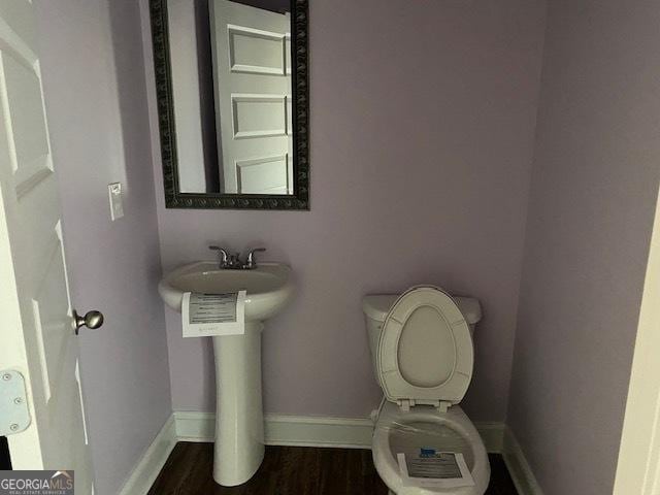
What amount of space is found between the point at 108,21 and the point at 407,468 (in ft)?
5.48

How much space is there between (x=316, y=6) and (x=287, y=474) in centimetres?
178

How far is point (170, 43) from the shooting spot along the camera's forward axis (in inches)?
76.4

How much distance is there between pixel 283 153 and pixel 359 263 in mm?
521

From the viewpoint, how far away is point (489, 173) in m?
1.96

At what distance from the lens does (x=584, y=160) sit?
151 cm

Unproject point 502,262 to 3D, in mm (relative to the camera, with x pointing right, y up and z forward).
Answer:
(670, -58, 2037)

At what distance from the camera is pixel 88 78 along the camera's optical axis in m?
1.56

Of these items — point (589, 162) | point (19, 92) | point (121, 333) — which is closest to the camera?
point (19, 92)

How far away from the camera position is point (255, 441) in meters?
2.07

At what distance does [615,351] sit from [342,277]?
104 centimetres

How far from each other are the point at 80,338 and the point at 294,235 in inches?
33.9

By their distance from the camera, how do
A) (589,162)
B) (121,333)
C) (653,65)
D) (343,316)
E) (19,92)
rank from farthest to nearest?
(343,316), (121,333), (589,162), (653,65), (19,92)

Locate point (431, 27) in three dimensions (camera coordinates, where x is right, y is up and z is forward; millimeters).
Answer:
(361, 782, 1865)

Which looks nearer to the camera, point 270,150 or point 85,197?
point 85,197

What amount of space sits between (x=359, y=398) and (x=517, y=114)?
129 cm

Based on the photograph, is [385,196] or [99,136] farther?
[385,196]

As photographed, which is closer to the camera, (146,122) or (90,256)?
(90,256)

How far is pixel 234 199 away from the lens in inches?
80.5

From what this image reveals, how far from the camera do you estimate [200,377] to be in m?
2.26

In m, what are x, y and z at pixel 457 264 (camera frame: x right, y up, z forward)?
(0.50, -0.07, 2.05)

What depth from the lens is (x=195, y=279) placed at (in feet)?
6.52

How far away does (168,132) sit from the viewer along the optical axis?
200 cm
